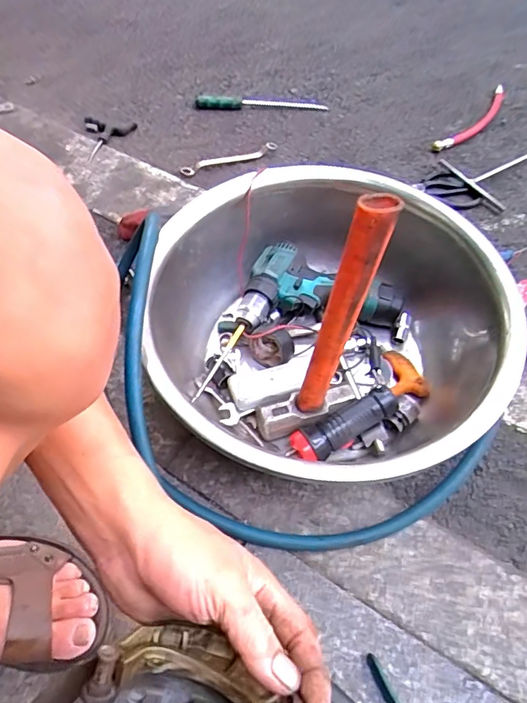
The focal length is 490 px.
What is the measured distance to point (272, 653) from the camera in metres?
0.263

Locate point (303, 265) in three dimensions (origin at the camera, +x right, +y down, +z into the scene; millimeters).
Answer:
(55, -119, 673)

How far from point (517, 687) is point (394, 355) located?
1.204 ft

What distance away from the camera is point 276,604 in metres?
0.292

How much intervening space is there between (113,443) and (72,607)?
232 mm

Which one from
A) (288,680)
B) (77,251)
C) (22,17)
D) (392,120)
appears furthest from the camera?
(22,17)

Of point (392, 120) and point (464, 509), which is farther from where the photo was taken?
point (392, 120)

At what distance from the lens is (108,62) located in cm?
108.3

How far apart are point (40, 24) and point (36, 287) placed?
1.356 meters

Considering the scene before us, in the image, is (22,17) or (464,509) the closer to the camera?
(464,509)

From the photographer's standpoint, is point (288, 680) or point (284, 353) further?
point (284, 353)

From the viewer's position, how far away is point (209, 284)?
65.6 centimetres

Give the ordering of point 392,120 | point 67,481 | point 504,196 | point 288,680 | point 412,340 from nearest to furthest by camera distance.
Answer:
point 288,680
point 67,481
point 412,340
point 504,196
point 392,120

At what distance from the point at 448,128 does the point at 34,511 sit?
98.7cm

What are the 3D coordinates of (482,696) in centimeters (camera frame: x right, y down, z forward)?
(20.4, 32.2, 45.6)

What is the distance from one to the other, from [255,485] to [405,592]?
0.190 metres

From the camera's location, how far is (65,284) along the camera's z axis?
0.522 feet

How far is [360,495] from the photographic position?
55.9 centimetres

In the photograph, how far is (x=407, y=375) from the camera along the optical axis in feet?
2.031

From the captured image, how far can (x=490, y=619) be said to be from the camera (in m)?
0.492

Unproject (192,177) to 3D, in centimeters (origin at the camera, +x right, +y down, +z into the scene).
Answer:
(-12.3, -30.0, 84.4)

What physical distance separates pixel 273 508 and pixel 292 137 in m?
0.703

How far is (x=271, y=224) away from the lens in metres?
0.674
